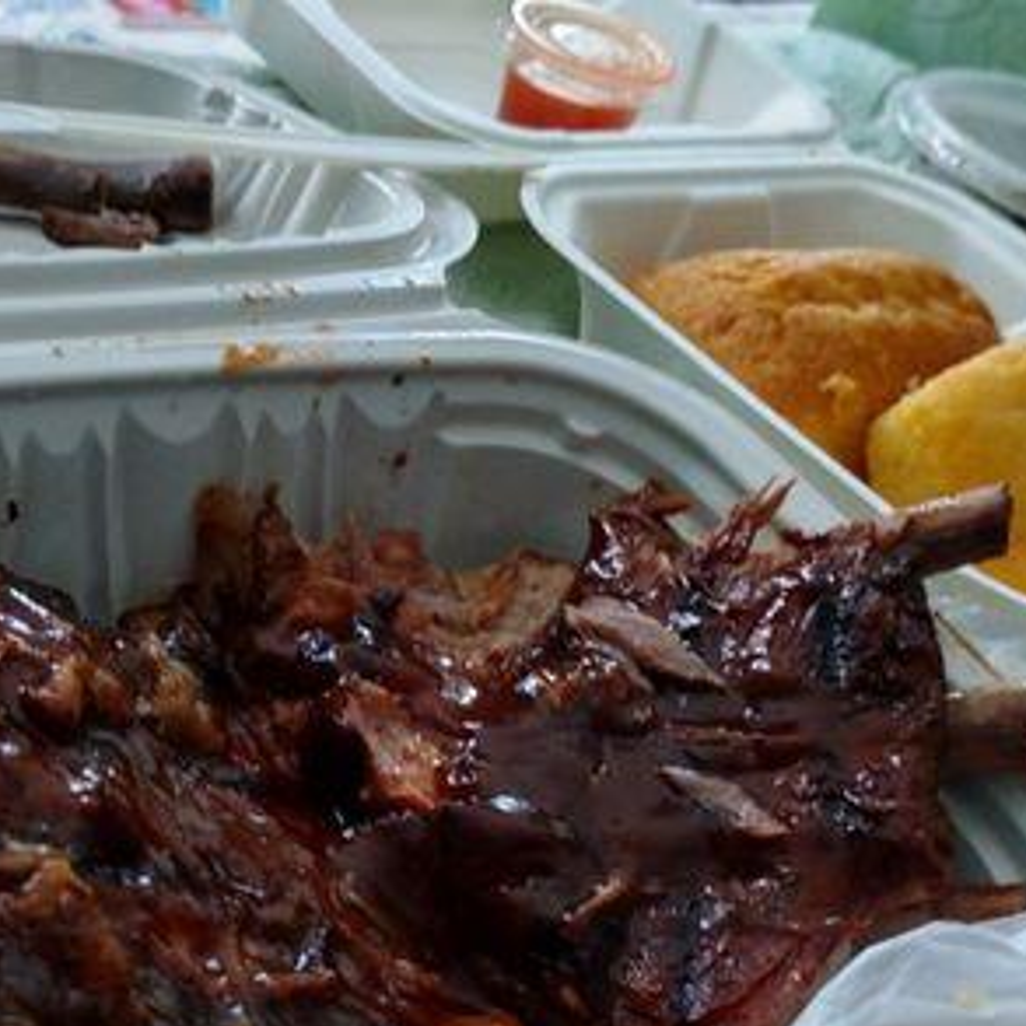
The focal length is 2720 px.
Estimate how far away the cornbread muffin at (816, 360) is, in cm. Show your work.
Opposite edges: (633, 280), (862, 468)
Real size ~ 6.4 cm
Size in the image = sqrt((862 - 633)**2 + (468 - 280)**2) = 296 px
Distance = focal length * real size / size in the image = 2720 * 6.4 / 296 = 58.8 cm
